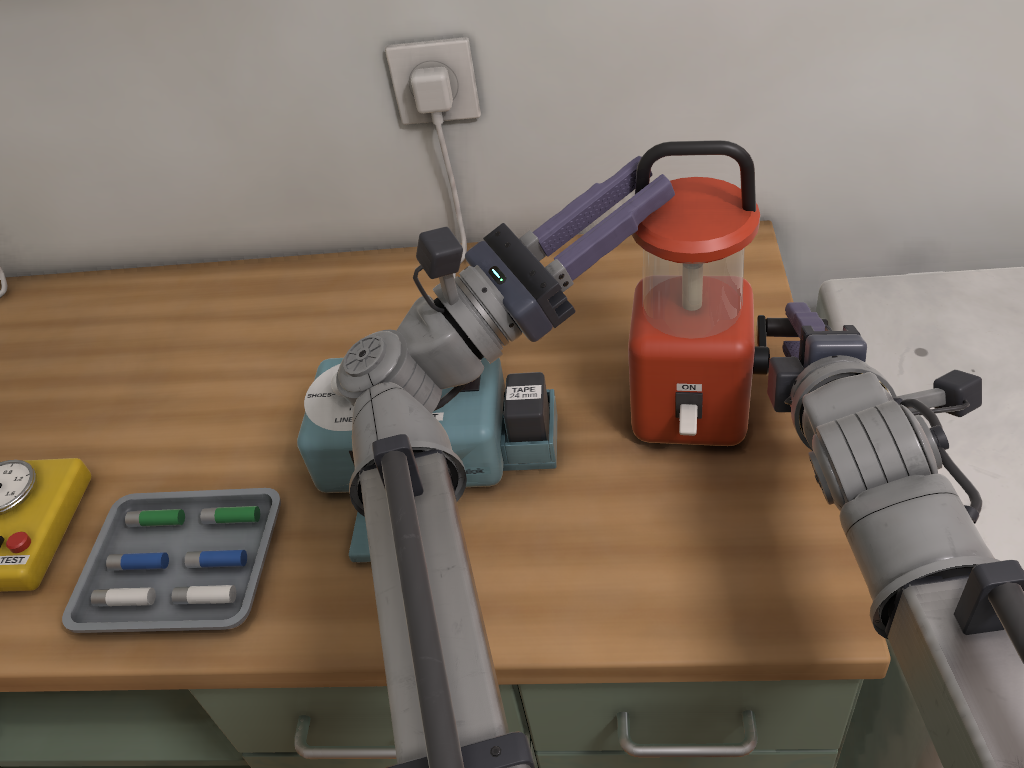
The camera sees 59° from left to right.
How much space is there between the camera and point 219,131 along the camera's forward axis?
96.7 cm

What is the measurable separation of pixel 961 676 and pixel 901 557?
0.069 m

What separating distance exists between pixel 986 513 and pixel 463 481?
0.447 m

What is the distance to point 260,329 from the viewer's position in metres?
0.983

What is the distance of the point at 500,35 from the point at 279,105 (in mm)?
246

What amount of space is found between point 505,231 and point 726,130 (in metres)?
0.387

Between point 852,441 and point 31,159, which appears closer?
point 852,441

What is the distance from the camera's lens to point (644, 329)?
0.721 m

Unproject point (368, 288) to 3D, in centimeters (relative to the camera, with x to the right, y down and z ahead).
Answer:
(-16.2, -10.8, 101.2)

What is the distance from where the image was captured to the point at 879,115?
36.15 inches

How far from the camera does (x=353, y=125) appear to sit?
0.954 m

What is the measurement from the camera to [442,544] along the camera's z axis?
0.519 m

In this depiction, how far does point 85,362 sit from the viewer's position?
0.981 metres

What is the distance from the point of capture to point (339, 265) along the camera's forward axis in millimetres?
1050

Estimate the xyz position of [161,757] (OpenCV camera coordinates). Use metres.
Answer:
(-0.370, 0.394, 0.947)

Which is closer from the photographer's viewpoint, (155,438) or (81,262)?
(155,438)

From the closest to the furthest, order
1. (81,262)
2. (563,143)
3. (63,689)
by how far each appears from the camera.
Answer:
(63,689) < (563,143) < (81,262)

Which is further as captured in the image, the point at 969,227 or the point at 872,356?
the point at 969,227

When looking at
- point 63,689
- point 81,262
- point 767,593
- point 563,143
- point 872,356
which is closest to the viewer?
point 767,593

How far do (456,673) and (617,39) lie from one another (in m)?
0.651

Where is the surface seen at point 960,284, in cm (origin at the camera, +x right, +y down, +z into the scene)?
(46.9, -10.4, 93.9)

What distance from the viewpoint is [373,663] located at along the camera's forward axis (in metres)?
0.679

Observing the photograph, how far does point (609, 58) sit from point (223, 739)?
2.658ft
